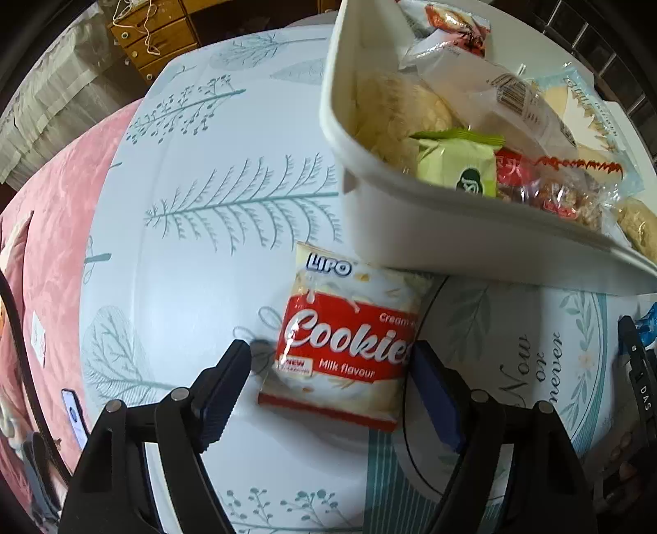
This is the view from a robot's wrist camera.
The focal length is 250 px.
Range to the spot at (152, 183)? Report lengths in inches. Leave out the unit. 5.5
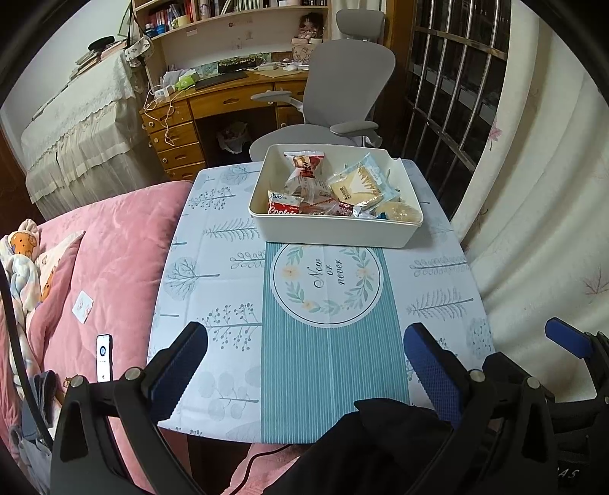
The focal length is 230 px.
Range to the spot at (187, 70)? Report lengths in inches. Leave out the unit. 39.8
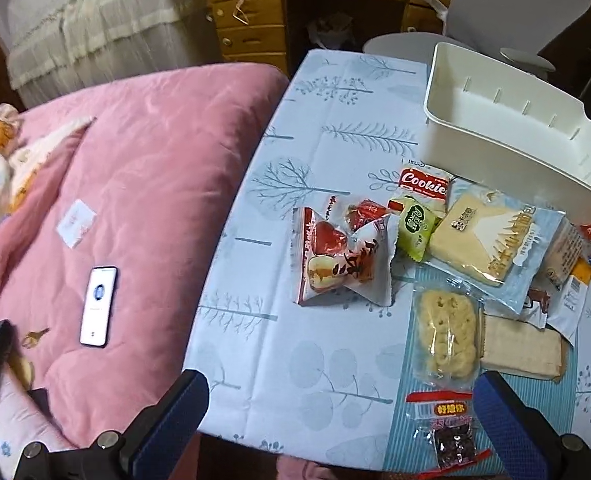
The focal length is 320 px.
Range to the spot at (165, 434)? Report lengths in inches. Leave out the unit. 2.9
